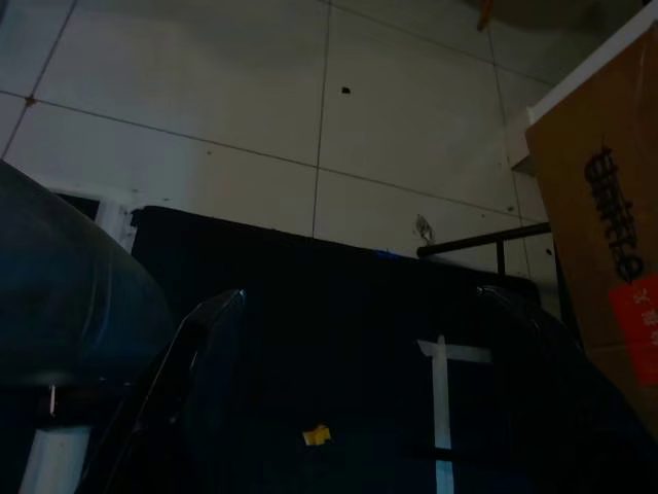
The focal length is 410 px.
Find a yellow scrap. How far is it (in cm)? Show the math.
Location: (317, 435)
Endpoints: (304, 442), (329, 430)
Span in pixels = √((329 − 304)² + (442 − 430)²) = 28 px
True span ≈ 4.6 cm
Distance = focal length × true span ÷ span in pixels = 410 × 4.6 ÷ 28 = 67.4 cm
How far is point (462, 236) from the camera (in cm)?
100.7
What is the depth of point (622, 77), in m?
0.45
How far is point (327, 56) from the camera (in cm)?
108.0
